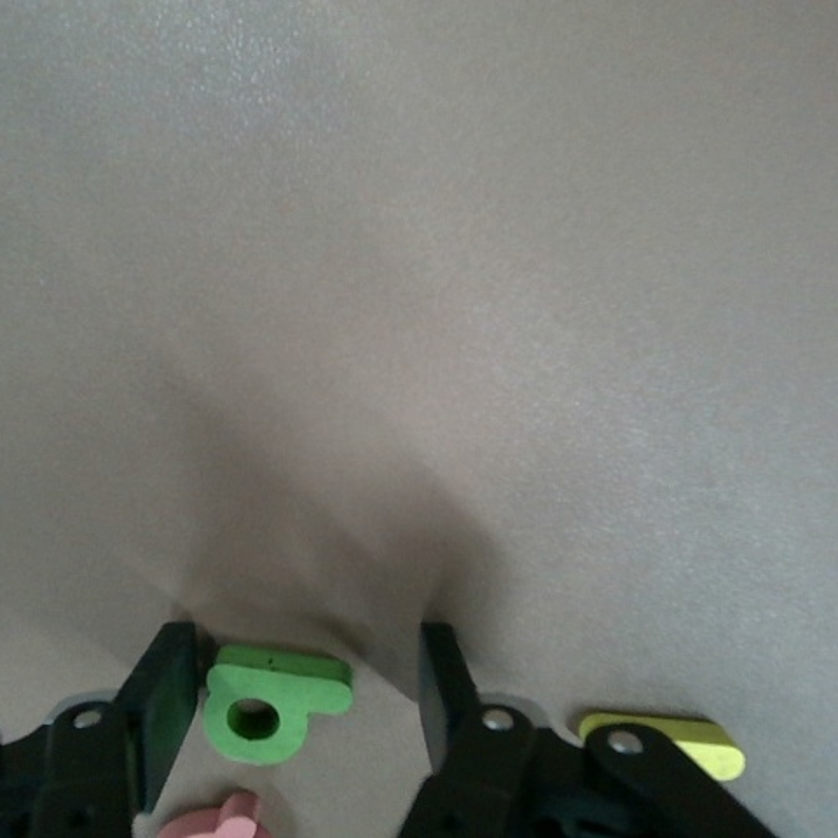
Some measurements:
The true width of the green letter at pixel (273, 702) is 0.029 m.
The yellow letter at pixel (718, 758) and the green letter at pixel (273, 702) are 0.098 m apart.
